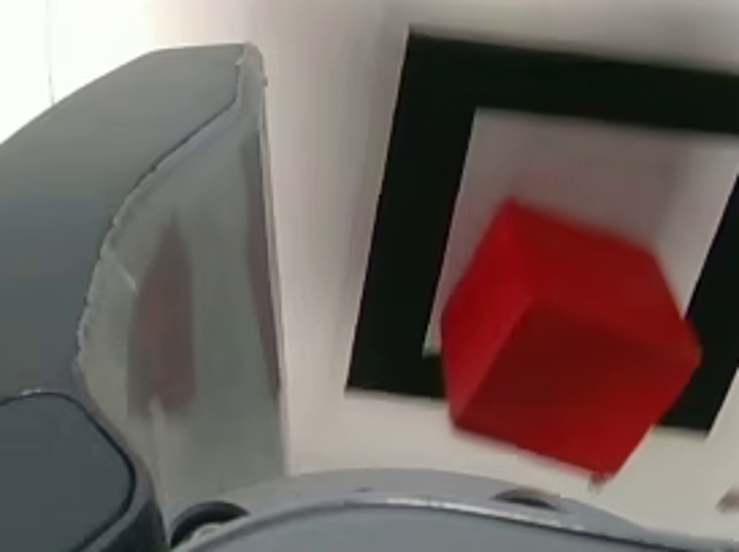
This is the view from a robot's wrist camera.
2.4cm of clearance, enough for the red cube?
Answer:
No
Tell me the distance from the viewpoint to the red cube. Round it.
Answer:
Maybe 22cm.
